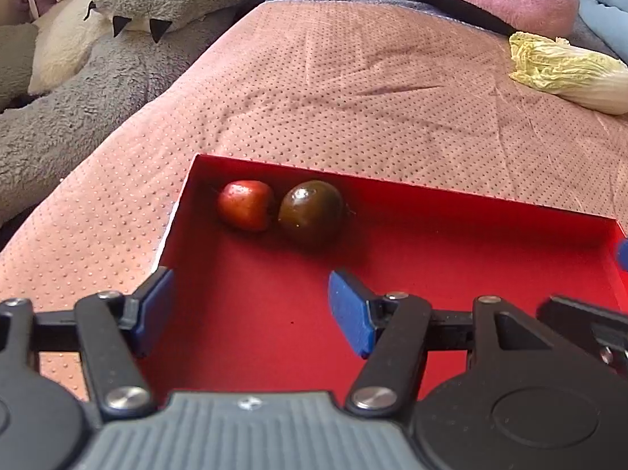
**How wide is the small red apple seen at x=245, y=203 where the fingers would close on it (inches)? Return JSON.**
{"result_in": 1.2}

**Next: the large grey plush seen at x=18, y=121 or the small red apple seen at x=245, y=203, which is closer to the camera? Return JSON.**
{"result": "small red apple"}

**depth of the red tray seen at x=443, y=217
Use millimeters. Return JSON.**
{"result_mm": 256}

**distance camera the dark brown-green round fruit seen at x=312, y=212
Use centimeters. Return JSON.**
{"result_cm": 22.5}

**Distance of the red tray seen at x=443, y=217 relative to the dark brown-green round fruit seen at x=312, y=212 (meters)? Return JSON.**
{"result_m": 0.099}

